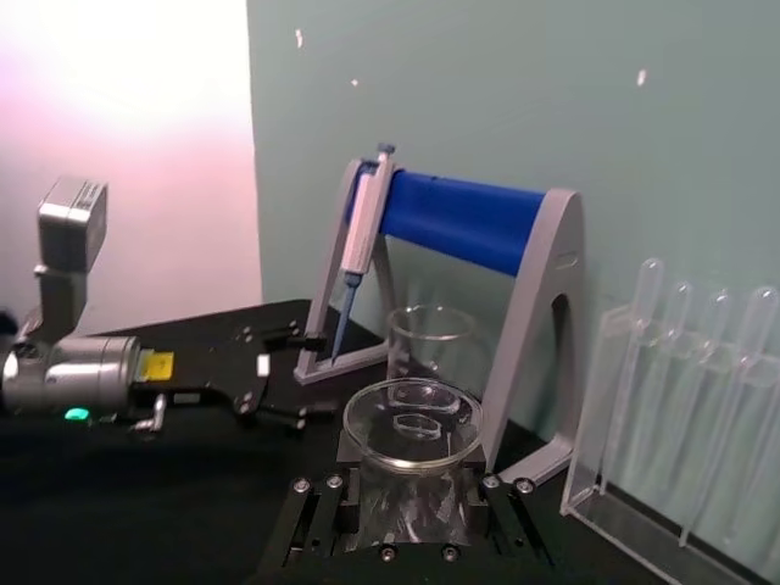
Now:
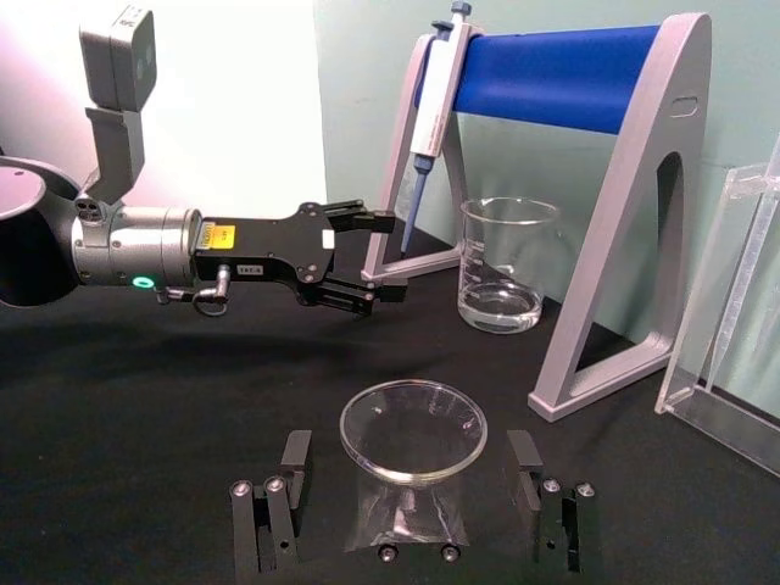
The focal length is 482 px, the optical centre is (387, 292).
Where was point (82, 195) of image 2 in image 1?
[21, 337]
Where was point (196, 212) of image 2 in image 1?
[135, 342]
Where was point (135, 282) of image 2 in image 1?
[69, 414]
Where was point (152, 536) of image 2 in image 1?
out of view
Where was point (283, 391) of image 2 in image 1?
[215, 509]
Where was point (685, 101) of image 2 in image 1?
[567, 256]
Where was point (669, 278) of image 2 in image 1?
[567, 389]
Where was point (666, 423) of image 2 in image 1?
[569, 525]
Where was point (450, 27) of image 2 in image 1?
[376, 164]
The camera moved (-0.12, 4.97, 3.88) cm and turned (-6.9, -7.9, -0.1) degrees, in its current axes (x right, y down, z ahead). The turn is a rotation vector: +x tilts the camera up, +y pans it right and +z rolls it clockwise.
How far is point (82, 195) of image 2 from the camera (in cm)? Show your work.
Match in image 1: (21, 337)
Lens distortion: small
Corrected for the turn = (21, 337) rotated by (6.9, 7.9, 0.1) degrees = (117, 277)
Disparity in y = 277 - 195 = 82 px
Pixels from centre = 277 - 292 = -15 px
Depth = (focal length * move down - pixels from centre * move ahead) / disparity = (482 * 4.97 - (-15) * 3.88) / 82 = (2395.54 - (-58.2)) / 82 = 2453.74 / 82 = 29.9 cm
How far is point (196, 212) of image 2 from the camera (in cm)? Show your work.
Match in image 1: (135, 342)
Lens distortion: small
Corrected for the turn = (135, 342) rotated by (6.9, 7.9, 0.1) degrees = (215, 282)
Disparity in y = 282 - 212 = 70 px
Pixels from centre = 282 - 292 = -10 px
Depth = (focal length * move down - pixels from centre * move ahead) / disparity = (482 * 4.97 - (-10) * 3.88) / 70 = (2395.54 - (-38.8)) / 70 = 2434.34 / 70 = 34.8 cm
